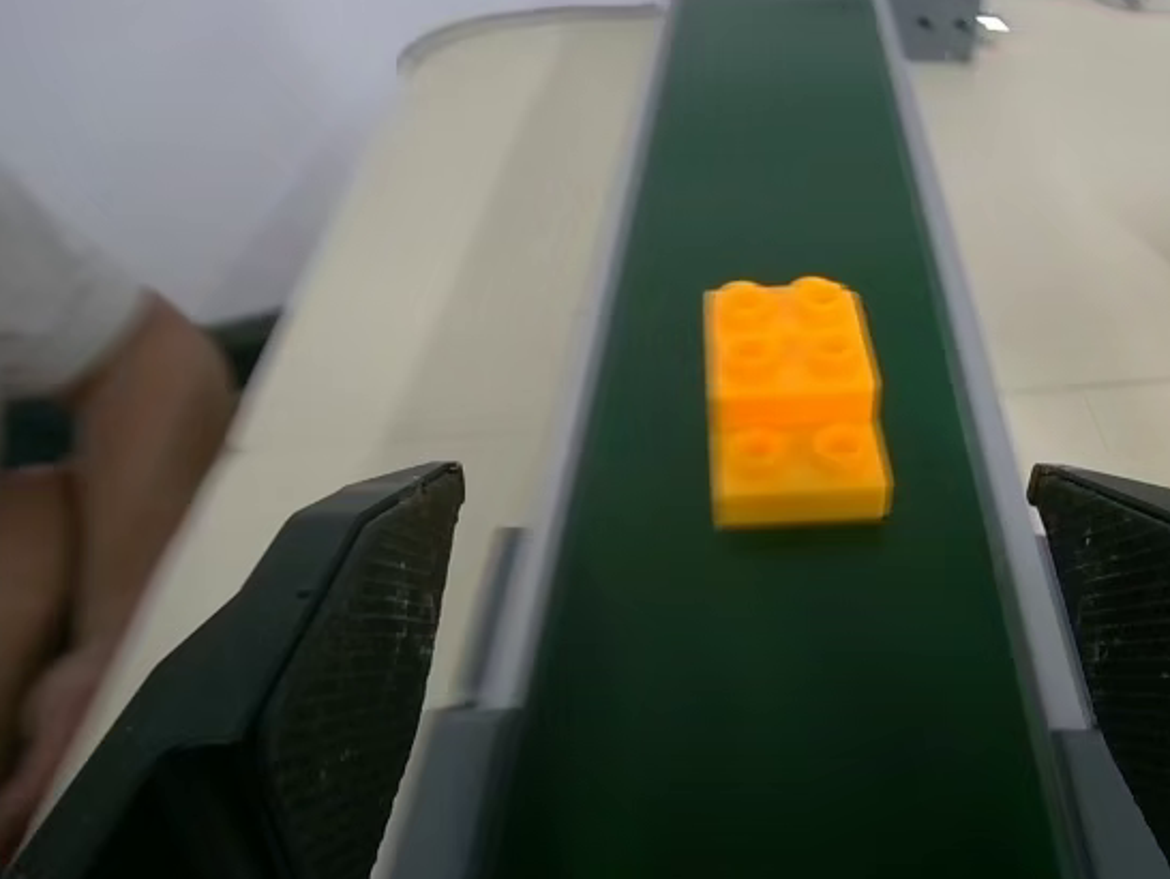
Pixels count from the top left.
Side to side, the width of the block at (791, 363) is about 27 mm.
